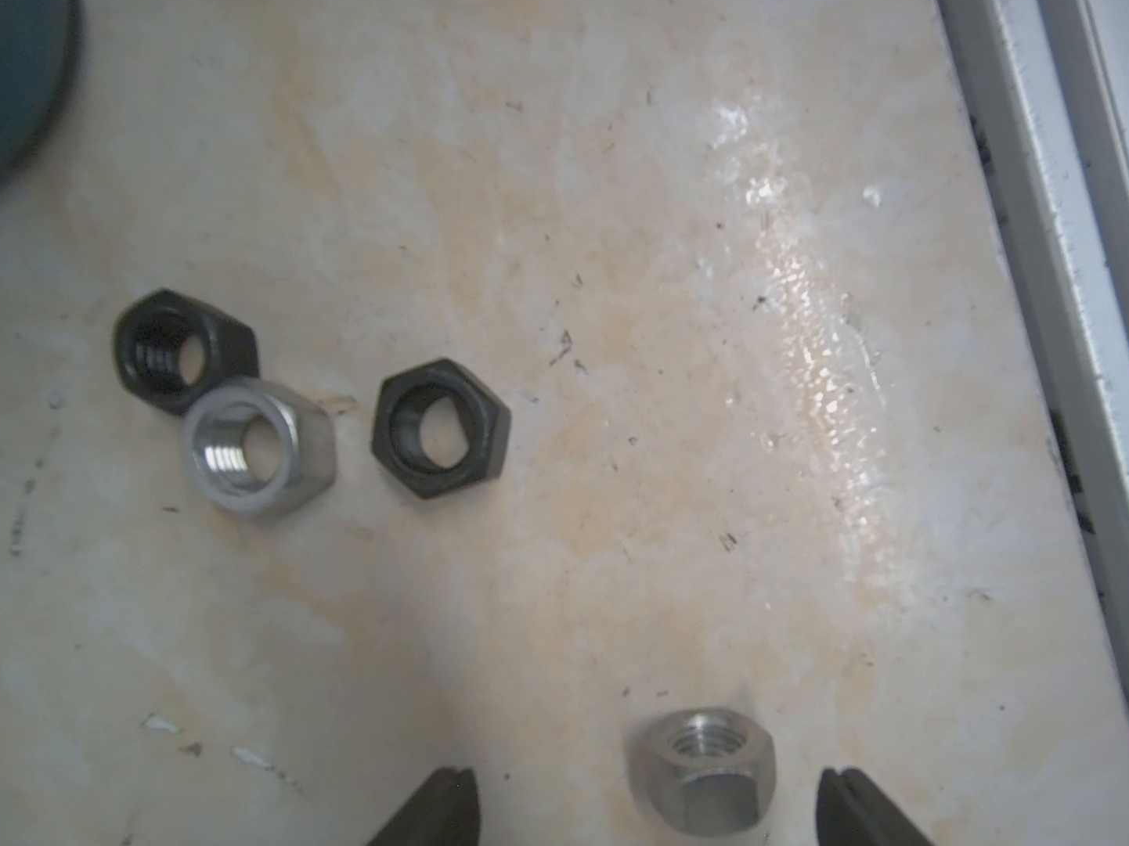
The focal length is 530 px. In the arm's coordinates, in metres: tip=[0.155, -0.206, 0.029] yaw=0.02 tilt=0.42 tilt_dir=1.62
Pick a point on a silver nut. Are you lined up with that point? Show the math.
Silver nut: pixel (704, 774)
Spot straight below the gripper: (633, 727)
Gap right in the image ≈ 0.013 m
Gap up in the image ≈ 0.002 m
Image right, in the arm's axes = (cos(yaw), sin(yaw)) = (cos(0.02), sin(0.02)) = (1.000, 0.020)
Image up, in the arm's axes = (-sin(yaw), cos(yaw)) = (-0.020, 1.000)
Move = gap right × image right + gap up × image up = 0.013 × (1.000, 0.020) + 0.002 × (-0.020, 1.000) = (0.013, 0.002) m
Target = tip + move = (0.155, -0.206) + (0.013, 0.002) = (0.168, -0.204) m
Distance to move = √(0.013² + 0.002²) = 0.013 m
Lined up (within 0.02 m)? 0.013 < 0.02, so yes
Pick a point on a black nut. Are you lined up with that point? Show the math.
Black nut: pixel (439, 428)
Spot straight below the gripper: (633, 727)
Gap right in the image ≈ -0.041 m
Gap up in the image ≈ 0.061 m
Image right, in the arm's axes = (cos(yaw), sin(yaw)) = (cos(0.02), sin(0.02)) = (1.000, 0.020)
Image up, in the arm's axes = (-sin(yaw), cos(yaw)) = (-0.020, 1.000)
Move = gap right × image right + gap up × image up = -0.041 × (1.000, 0.020) + 0.061 × (-0.020, 1.000) = (-0.042, 0.060) m
Target = tip + move = (0.155, -0.206) + (-0.042, 0.060) = (0.113, -0.146) m
Distance to move = √((-0.042)² + 0.060²) = 0.073 m
Lined up (within 0.02 m)? 0.073 ≥ 0.02, so no
